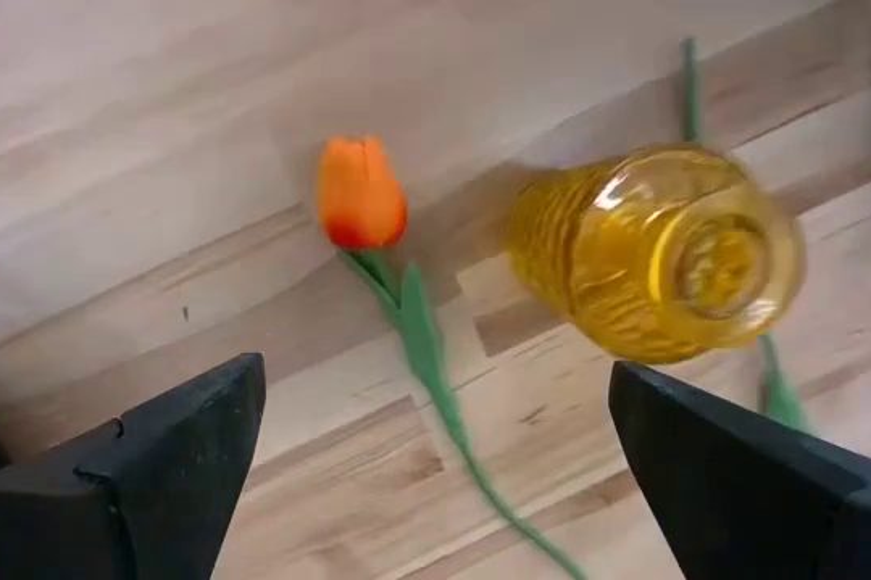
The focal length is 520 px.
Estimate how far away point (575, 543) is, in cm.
27.3
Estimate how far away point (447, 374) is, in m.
0.245
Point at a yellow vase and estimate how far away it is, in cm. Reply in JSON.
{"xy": [658, 250], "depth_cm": 14.6}
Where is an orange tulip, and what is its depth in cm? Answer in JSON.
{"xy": [360, 192], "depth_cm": 18.9}
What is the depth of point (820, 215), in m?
0.255
